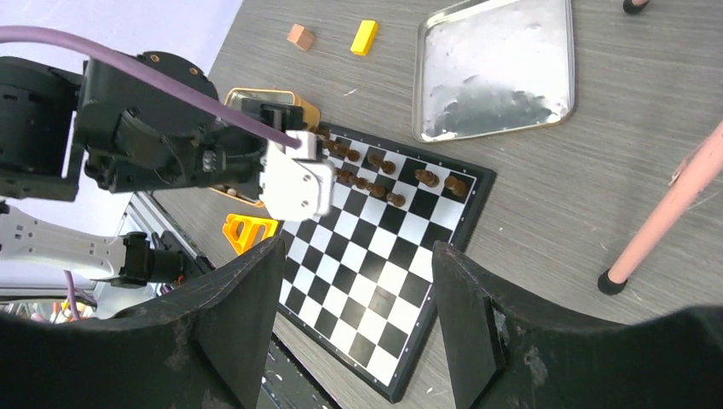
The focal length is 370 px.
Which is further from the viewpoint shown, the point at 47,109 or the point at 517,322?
the point at 47,109

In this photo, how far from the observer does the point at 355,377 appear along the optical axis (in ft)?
1.508

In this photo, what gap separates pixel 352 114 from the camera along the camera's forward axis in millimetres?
555

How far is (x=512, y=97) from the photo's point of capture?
421mm

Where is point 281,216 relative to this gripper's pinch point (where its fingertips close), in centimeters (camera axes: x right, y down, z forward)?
(-6.1, -0.8, 14.1)

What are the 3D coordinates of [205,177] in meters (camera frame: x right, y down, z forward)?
(-0.128, -0.022, 0.296)

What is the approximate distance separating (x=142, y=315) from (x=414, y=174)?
1.186ft

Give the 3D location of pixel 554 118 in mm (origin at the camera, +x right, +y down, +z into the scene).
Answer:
(204, -93, 391)

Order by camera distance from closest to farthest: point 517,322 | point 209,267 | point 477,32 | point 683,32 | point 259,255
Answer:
1. point 517,322
2. point 259,255
3. point 683,32
4. point 477,32
5. point 209,267

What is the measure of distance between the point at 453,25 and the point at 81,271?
634 mm

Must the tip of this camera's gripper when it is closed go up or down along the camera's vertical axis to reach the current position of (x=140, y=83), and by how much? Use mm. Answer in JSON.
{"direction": "up", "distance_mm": 85}

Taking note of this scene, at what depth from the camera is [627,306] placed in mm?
325

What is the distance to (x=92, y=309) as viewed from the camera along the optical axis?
88.6cm

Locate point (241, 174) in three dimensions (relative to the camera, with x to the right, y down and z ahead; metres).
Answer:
(-0.105, -0.027, 0.318)

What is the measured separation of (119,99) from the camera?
0.649ft

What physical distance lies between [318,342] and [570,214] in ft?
1.106

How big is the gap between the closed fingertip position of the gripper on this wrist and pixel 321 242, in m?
0.372

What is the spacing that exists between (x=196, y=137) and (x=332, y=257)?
0.301 meters

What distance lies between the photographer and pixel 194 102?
0.203 meters

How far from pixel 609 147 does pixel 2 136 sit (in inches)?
18.67

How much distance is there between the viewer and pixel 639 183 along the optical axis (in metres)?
0.339

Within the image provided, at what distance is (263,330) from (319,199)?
6.57 inches

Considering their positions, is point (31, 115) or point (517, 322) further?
point (31, 115)

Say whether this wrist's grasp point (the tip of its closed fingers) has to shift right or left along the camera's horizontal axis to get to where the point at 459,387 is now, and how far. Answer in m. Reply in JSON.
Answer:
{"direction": "right", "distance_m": 0.031}

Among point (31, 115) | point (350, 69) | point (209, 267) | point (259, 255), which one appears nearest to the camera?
point (259, 255)

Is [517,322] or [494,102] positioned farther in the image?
[494,102]

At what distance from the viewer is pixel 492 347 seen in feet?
0.262
